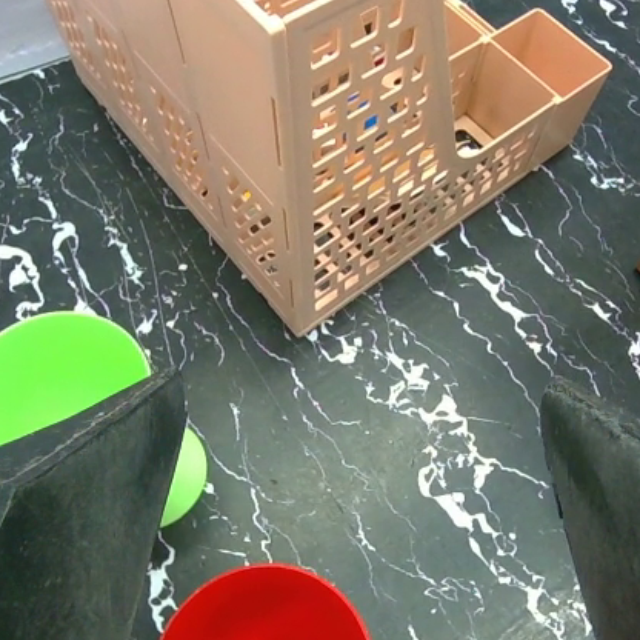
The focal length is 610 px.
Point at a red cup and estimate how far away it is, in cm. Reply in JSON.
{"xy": [266, 622], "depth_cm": 29.7}
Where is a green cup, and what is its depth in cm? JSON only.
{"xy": [51, 365], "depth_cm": 28.3}
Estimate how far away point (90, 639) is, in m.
0.099
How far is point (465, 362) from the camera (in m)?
0.453
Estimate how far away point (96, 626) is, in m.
0.102
